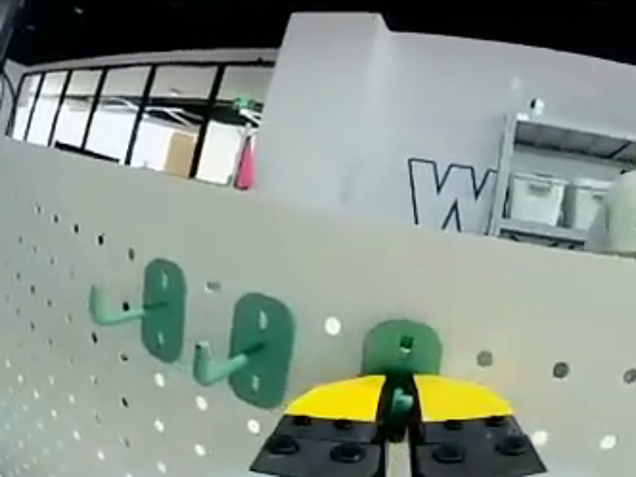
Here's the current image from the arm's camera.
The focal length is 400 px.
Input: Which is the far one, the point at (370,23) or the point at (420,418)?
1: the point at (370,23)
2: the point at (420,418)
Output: 1
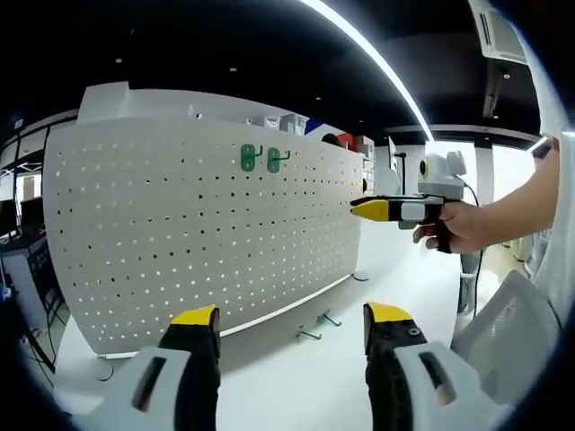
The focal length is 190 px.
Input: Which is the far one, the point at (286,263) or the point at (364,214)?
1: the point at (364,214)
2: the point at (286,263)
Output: 2
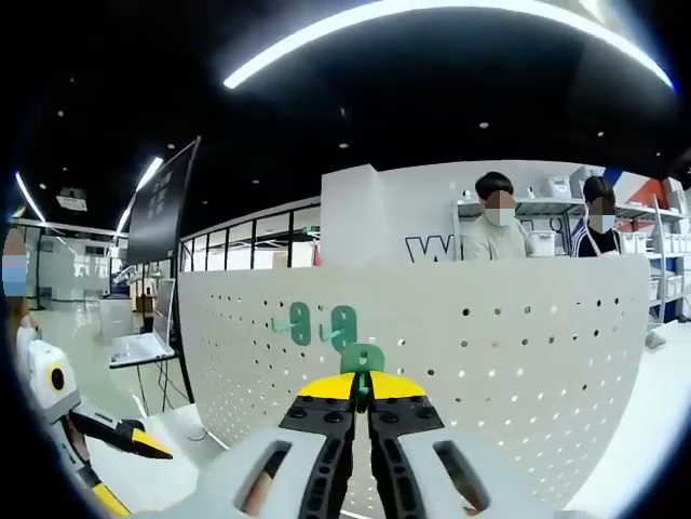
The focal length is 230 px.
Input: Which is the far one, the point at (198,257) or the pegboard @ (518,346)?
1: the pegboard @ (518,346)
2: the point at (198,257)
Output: 2
